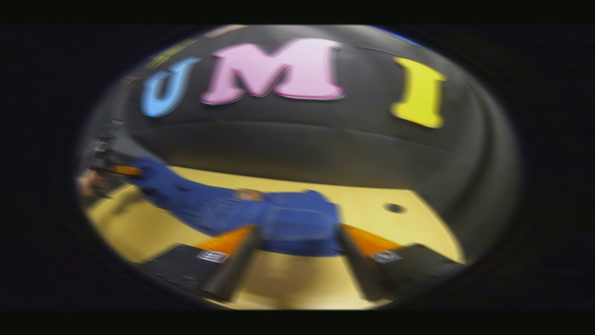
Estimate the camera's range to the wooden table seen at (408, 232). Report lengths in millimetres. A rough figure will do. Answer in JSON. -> {"value_mm": 250}
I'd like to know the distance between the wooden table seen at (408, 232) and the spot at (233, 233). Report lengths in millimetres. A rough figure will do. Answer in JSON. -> {"value_mm": 364}
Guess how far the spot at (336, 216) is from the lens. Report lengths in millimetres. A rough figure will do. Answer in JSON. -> {"value_mm": 293}
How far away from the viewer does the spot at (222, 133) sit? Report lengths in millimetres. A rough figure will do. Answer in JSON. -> {"value_mm": 415}
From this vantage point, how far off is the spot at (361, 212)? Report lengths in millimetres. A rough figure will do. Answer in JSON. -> {"value_mm": 341}
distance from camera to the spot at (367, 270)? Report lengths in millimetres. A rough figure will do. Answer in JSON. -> {"value_mm": 64}
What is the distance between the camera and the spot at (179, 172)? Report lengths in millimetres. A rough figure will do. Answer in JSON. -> {"value_mm": 521}
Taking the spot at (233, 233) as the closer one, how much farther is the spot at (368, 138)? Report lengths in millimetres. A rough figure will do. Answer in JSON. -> {"value_mm": 248}
